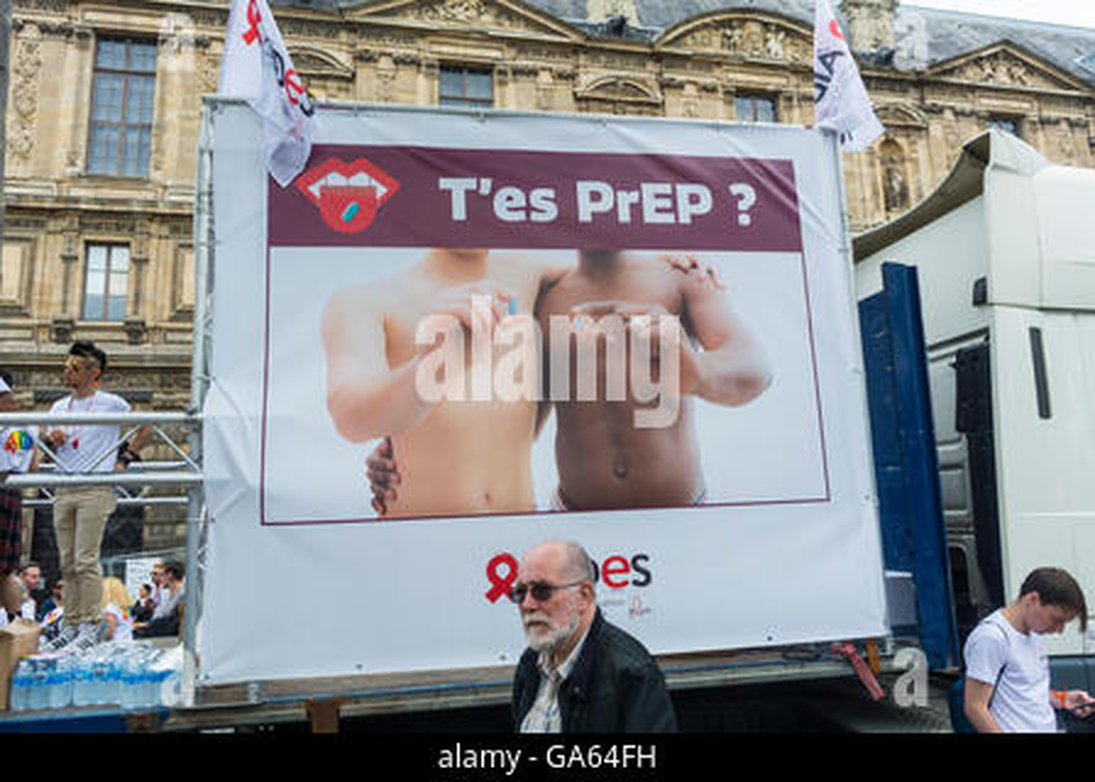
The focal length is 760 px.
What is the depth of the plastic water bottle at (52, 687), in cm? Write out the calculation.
Opposite edges: (54, 662), (49, 708)
Real span ≈ 20.5 cm
Span in the image = √((54 - 49)² + (708 - 662)²) = 46 px
Distance = focal length · real span / span in the image = 760 · 20.5 / 46 = 338.7 cm
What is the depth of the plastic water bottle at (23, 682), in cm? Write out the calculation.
Opposite edges: (24, 659), (19, 711)
Real span ≈ 22.6 cm
Span in the image = √((24 - 19)² + (711 - 659)²) = 52 px
Distance = focal length · real span / span in the image = 760 · 22.6 / 52 = 330.3 cm
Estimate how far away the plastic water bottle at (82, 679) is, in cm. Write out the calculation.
Opposite edges: (83, 658), (82, 707)
Real span ≈ 21.4 cm
Span in the image = √((83 - 82)² + (707 - 658)²) = 49 px
Distance = focal length · real span / span in the image = 760 · 21.4 / 49 = 331.9 cm
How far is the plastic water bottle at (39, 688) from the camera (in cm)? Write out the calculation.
Opposite edges: (41, 660), (39, 709)
Real span ≈ 21.5 cm
Span in the image = √((41 - 39)² + (709 - 660)²) = 49 px
Distance = focal length · real span / span in the image = 760 · 21.5 / 49 = 333.5 cm
